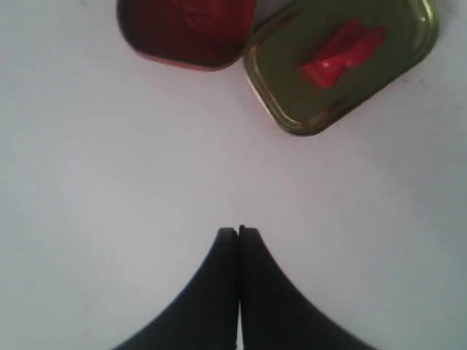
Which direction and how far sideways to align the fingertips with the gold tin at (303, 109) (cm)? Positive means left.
-5
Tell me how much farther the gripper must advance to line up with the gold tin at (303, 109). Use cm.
15
